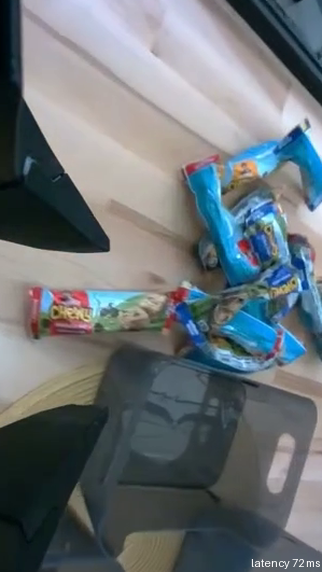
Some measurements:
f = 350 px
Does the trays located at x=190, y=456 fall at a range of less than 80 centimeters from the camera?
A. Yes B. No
A
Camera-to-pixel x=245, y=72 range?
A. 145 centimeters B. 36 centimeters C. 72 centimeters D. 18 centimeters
B
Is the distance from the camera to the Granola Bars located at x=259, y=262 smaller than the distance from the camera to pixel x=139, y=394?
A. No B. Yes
A
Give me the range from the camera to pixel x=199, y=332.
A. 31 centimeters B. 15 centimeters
A
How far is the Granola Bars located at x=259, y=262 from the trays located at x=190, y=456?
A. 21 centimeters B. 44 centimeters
A
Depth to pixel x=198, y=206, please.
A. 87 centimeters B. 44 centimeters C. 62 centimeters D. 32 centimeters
D
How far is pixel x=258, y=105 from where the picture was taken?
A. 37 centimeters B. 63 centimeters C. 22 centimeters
A
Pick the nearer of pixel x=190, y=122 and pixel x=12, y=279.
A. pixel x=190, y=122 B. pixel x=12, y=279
B
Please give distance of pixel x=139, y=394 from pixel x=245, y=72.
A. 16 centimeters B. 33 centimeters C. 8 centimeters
B
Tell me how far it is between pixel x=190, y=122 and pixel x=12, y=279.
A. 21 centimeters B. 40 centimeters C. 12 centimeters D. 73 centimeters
A
